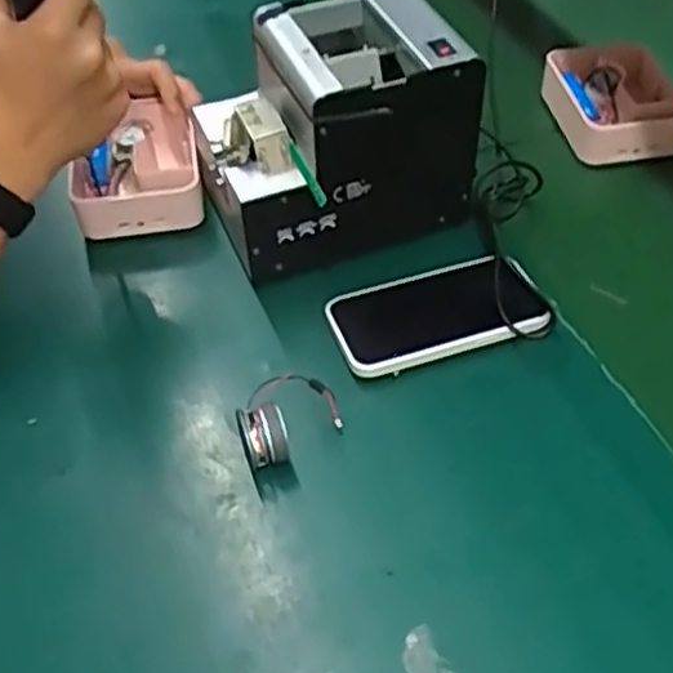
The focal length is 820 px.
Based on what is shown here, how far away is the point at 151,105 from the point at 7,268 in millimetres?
203

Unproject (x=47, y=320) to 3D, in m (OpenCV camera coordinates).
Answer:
(-0.199, -0.011, 0.575)

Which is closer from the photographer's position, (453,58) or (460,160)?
(453,58)

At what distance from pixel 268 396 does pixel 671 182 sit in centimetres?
46.1

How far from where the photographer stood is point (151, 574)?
471mm

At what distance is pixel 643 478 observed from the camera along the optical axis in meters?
0.491

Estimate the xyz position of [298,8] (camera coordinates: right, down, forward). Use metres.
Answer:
(-0.027, -0.235, 0.601)

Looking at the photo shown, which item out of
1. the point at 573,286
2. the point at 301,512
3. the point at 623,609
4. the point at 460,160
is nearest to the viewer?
the point at 623,609

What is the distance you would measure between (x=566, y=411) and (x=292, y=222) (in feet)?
0.751

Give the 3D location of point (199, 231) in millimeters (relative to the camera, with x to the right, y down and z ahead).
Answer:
(-110, -84, 666)

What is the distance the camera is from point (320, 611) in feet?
1.483

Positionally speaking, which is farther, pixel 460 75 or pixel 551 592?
pixel 460 75

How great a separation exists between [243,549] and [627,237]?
48.6 centimetres

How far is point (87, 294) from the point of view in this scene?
0.620 metres

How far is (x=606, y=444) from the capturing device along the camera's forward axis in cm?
51.0

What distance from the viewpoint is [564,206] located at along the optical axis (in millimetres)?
751

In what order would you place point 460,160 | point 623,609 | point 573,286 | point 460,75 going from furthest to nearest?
point 573,286, point 460,160, point 460,75, point 623,609

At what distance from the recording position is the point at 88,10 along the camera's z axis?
1.710 feet

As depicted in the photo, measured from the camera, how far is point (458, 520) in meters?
0.483

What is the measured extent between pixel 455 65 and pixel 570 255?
0.281 meters

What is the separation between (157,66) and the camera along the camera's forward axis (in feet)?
2.210

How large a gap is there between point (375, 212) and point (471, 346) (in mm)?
126

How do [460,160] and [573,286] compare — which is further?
[573,286]
